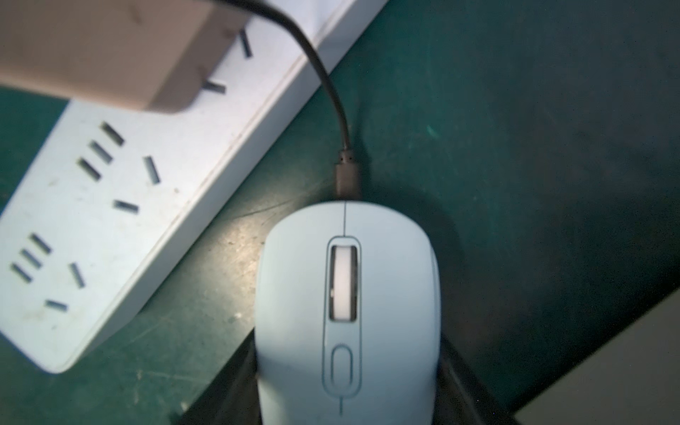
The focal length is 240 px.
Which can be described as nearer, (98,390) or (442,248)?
(442,248)

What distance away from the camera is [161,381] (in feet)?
0.36

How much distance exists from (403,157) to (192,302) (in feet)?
0.35

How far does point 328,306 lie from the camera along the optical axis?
70 millimetres

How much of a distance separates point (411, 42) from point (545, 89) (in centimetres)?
4.9

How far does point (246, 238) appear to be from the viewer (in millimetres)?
98

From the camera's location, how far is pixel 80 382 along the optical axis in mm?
114

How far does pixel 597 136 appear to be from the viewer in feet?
0.27

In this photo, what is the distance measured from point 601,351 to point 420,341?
0.08m

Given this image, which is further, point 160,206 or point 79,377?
point 79,377

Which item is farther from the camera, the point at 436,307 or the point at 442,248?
the point at 442,248

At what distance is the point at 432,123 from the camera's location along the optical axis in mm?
87

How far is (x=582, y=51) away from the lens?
3.17 inches

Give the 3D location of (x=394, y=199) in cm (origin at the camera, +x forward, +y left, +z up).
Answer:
(9.1, -2.1, 0.1)

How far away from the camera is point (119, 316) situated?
88 millimetres

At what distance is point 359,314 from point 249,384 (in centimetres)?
3.9

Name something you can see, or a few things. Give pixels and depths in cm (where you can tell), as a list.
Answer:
- black cable (331, 92)
- blue mouse (346, 313): 7.0 cm

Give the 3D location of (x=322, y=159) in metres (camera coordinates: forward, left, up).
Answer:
(0.091, 0.007, 0.015)
